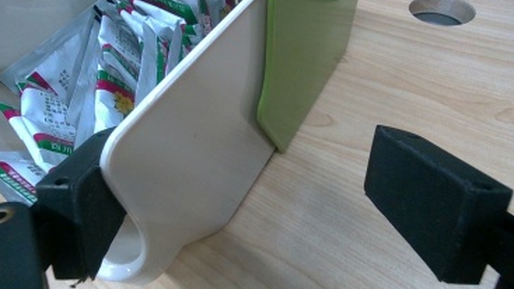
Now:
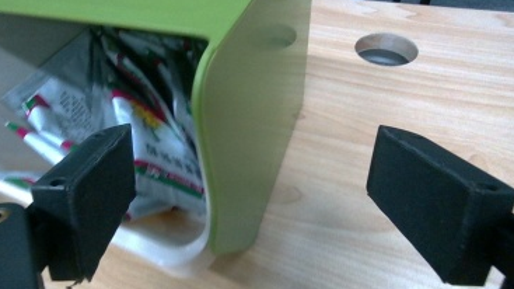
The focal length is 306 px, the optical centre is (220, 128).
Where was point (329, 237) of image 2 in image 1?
[353, 156]
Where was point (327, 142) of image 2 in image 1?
[364, 83]
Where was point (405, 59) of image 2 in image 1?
[459, 21]
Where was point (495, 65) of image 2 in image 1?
out of view
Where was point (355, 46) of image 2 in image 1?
[409, 6]
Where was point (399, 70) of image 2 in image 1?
[451, 30]
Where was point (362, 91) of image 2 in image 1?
[407, 45]
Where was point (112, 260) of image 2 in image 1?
hidden
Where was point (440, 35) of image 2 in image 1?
[504, 1]
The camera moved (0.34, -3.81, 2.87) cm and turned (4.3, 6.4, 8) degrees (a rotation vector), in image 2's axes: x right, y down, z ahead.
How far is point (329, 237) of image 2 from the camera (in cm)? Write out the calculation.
In image 1: (353, 156)
Lens distortion: small
Corrected for the turn = (353, 156) rotated by (-4.3, -6.4, -8) degrees = (319, 162)
Disparity in y = 162 - 237 = -75 px
Pixels from centre = 162 - 128 = 34 px
Depth = (focal length * move down - pixels from centre * move ahead) / disparity = (306 * (-3.81) - 34 * 2.87) / (-75) = (-1165.86 - 97.58) / (-75) = -1263.44 / (-75) = 16.8 cm
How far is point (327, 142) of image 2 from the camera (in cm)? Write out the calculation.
In image 1: (364, 83)
Lens distortion: small
Corrected for the turn = (364, 83) rotated by (-4.3, -6.4, -8) degrees = (317, 91)
Disparity in y = 91 - 142 = -51 px
Pixels from centre = 91 - 128 = -37 px
Depth = (focal length * move down - pixels from centre * move ahead) / disparity = (306 * (-3.81) - (-37) * 2.87) / (-51) = (-1165.86 - (-106.19)) / (-51) = -1059.67 / (-51) = 20.8 cm
